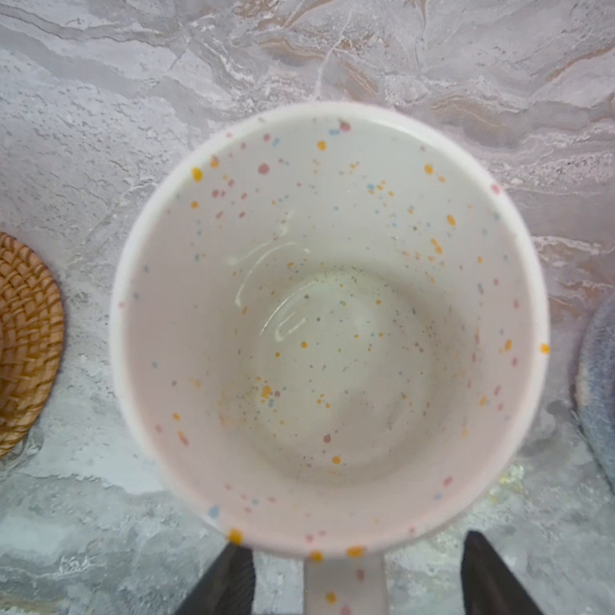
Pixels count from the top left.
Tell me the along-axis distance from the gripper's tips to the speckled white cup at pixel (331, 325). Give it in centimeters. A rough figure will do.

9 cm

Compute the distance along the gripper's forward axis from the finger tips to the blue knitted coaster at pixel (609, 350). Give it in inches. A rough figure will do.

4 in

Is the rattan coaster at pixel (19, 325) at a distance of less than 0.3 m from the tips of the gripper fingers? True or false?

true

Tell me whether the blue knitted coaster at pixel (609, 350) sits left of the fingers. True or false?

false

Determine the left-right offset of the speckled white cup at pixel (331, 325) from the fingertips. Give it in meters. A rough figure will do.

0.01 m left

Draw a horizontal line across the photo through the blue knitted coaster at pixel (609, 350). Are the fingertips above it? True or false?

false

